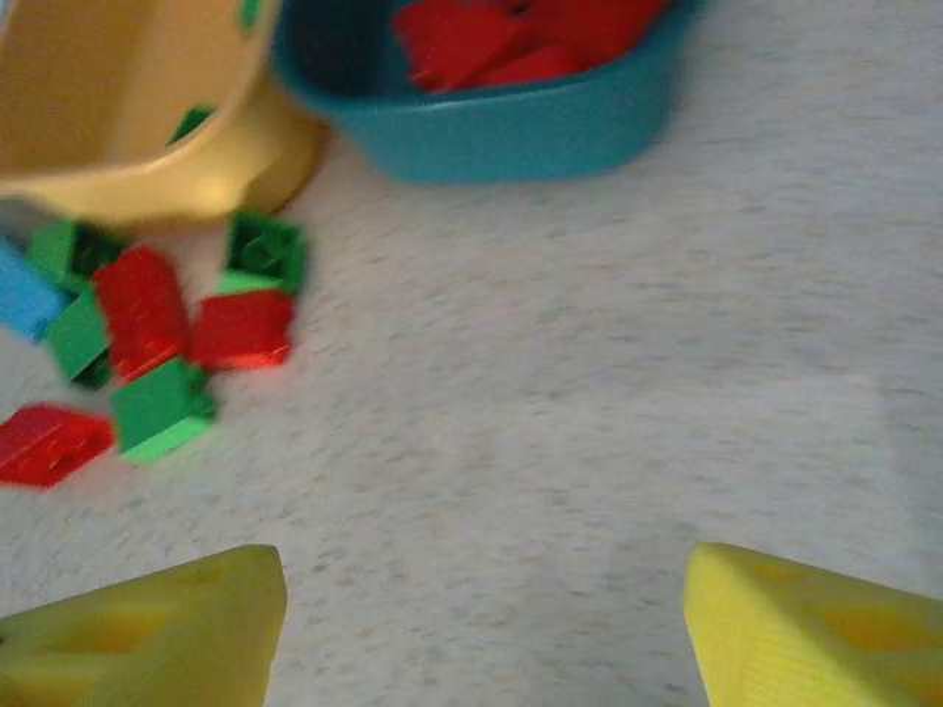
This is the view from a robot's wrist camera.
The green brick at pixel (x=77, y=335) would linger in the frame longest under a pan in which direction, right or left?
left
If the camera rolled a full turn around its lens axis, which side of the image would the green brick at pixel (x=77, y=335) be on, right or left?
left
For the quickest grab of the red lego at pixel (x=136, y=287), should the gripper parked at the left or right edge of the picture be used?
left
